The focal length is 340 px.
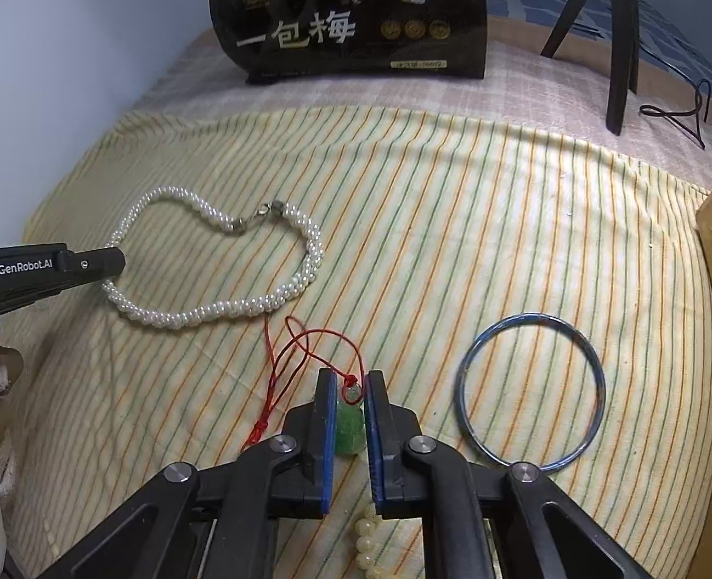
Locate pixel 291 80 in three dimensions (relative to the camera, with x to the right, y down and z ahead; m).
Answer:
(-0.059, -0.195, 0.268)

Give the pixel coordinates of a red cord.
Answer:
[297, 348]

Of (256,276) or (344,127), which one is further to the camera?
(344,127)

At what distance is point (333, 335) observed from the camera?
152 millimetres

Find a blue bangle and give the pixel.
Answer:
[531, 393]

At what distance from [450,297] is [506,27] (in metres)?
0.367

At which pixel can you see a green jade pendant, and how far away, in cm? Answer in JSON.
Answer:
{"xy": [348, 426], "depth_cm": 11.9}

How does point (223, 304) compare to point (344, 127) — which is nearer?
point (223, 304)

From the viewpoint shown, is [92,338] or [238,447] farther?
[92,338]

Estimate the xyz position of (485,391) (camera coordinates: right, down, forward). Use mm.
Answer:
(54, 42, 128)

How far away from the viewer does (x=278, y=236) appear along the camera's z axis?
182 mm

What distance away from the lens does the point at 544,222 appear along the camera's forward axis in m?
0.158

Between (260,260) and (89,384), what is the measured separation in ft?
0.465

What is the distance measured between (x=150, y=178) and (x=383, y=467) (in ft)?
0.899

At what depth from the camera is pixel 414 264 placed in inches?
6.34

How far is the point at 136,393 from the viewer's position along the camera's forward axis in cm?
15.3

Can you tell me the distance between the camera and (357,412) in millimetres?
122

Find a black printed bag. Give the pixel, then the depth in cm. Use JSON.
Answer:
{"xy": [359, 1], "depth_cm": 19.6}

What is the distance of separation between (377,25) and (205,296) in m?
0.241

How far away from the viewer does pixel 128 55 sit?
0.296 meters

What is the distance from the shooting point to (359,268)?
165 mm

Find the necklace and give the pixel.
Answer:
(210,312)
